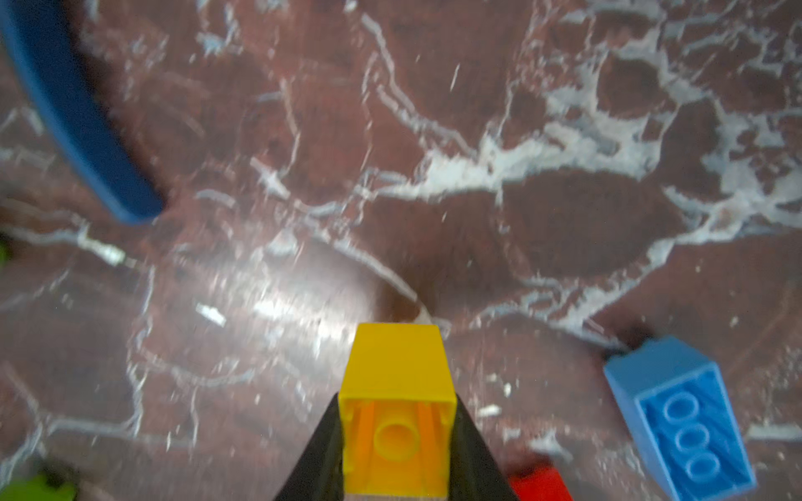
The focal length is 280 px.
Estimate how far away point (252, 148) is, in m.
0.116
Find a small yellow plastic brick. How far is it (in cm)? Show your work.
Pixel: (397, 392)
Endpoints: (339, 407), (454, 412)
Size in the image = sqrt((454 - 339)^2 + (412 - 407)^2) = 115 px
Physical size ≈ 3.2 cm
Depth = focal length * physical size / size in the image = 280 * 3.2 / 115 = 7.8 cm
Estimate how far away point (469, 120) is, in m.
0.111
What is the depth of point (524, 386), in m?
0.139
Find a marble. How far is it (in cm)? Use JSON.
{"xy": [519, 173], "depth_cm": 11.6}
